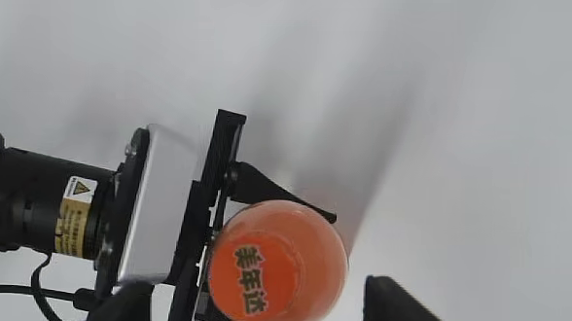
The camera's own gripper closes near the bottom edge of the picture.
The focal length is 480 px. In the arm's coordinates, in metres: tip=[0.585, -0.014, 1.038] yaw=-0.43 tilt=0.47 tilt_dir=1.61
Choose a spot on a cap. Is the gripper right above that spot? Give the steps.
Cap: at (253, 273)
Spot straight below the gripper: (277, 295)
Offset right in the image: about -0.007 m
Offset up in the image: about 0.007 m
Image right, in the arm's axes = (cos(yaw), sin(yaw)) = (cos(-0.43), sin(-0.43)) = (0.909, -0.417)
Image up, in the arm's axes = (-sin(yaw), cos(yaw)) = (0.417, 0.909)
Move = offset right * image right + offset up * image up = -0.007 * (0.909, -0.417) + 0.007 * (0.417, 0.909) = (-0.003, 0.009) m
Goal = tip + move = (0.585, -0.014) + (-0.003, 0.009) = (0.582, -0.005) m
Length of the move = sqrt((-0.003)^2 + 0.009^2) = 0.009 m
Lined up (within 0.02 m)? 0.009 < 0.02, so yes
